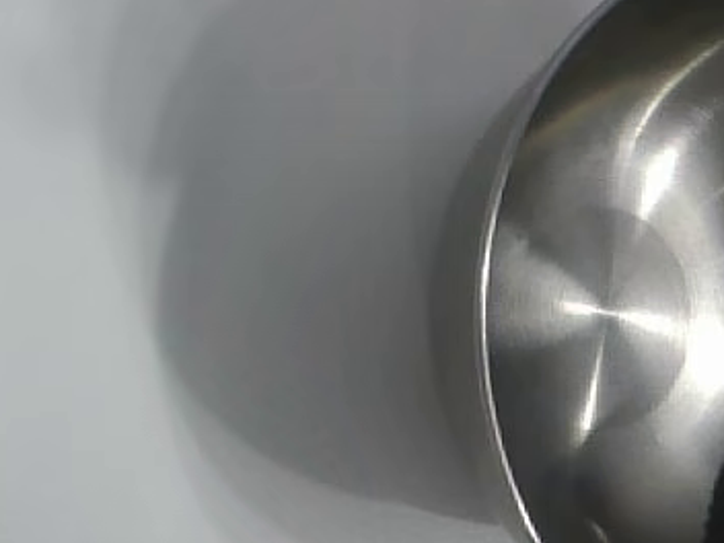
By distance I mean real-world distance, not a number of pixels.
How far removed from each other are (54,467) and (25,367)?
3.1 cm

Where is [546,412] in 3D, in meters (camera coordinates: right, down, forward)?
(0.061, 0.047, 0.354)

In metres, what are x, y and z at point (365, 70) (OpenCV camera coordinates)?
(0.001, -0.068, 0.360)

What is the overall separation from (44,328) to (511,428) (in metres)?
0.15

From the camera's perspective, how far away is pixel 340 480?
1.149ft

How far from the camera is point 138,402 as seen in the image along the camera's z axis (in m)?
0.33

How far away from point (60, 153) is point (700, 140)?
20.5cm

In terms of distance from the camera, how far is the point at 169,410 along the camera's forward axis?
12.92 inches

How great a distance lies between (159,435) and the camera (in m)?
0.33

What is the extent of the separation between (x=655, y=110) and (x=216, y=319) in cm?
15.6

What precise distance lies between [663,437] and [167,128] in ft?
0.64

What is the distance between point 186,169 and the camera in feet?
1.10

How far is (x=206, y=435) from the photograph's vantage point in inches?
13.11

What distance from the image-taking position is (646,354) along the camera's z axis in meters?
0.36

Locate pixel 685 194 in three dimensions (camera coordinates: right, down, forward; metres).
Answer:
(0.110, -0.026, 0.362)

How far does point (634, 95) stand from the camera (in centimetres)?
34.0

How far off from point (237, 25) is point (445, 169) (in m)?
0.09

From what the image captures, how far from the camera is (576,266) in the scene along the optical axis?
0.36 meters
